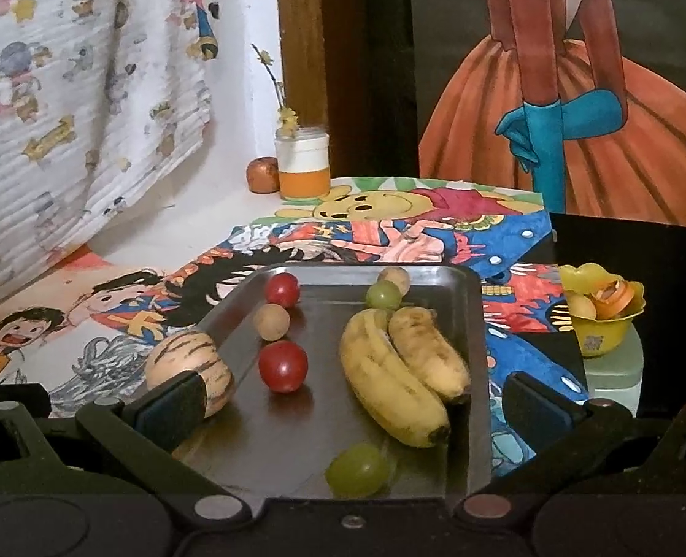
[request] Please identify which of the point at [602, 346] and the point at [162, 65] is nearest the camera.
[reply] Closer: the point at [162, 65]
[request] Please identify which of the point at [328, 204] and the point at [79, 478] is nearest the camera.
[reply] Closer: the point at [79, 478]
[request] Please identify which of the point at [368, 94] and the point at [496, 18] is nearest the camera.
[reply] Closer: the point at [496, 18]
[request] The point at [261, 124] — depth?
[reply] Roughly 76.8cm.
[request] Using depth, how far is the point at [79, 478] from the point at [261, 124]?
[reply] ~77.9cm
[request] Determine the distance from the point at [162, 65] to the point at [602, 346].
[reply] ~76.8cm
[request] How far is the point at [368, 94] away from the point at [496, 18]?
[reply] It comes to 29.9cm.
